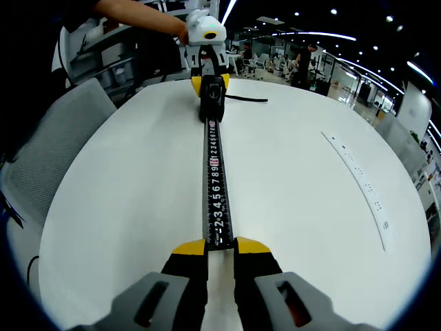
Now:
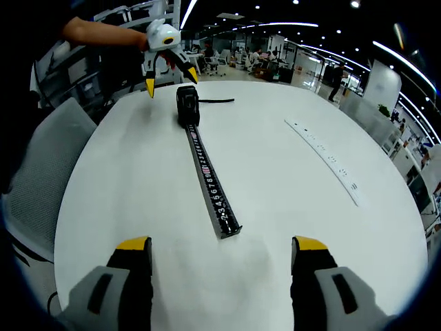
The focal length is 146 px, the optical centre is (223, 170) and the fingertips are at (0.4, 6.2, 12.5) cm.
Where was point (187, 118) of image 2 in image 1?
[210, 112]
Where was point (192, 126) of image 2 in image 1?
[213, 120]
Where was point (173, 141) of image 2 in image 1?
[190, 135]
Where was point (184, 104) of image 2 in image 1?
[207, 93]
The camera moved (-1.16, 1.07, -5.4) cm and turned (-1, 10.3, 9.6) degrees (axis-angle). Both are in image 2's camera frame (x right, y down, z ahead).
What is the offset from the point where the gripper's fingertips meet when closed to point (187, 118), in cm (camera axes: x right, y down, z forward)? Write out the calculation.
Match in image 1: (210, 112)
Lens distortion: too large to triangulate
Estimated depth ≈ 29.3 cm
Right of the camera ≈ -7.6 cm
Down from the camera ≈ -11.1 cm
Offset = (right, down, depth) - fingertips = (-7.6, -11.1, 29.3) - (0.4, 6.2, 12.5) = (-8.0, -17.3, 16.8) cm
Between the fingers? no
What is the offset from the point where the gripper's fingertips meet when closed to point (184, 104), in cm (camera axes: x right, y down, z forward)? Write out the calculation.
Match in image 1: (207, 93)
Lens distortion: too large to triangulate
Estimated depth ≈ 27.7 cm
Right of the camera ≈ -8.1 cm
Down from the camera ≈ -13.9 cm
Offset = (right, down, depth) - fingertips = (-8.1, -13.9, 27.7) - (0.4, 6.2, 12.5) = (-8.5, -20.1, 15.2) cm
Between the fingers? no
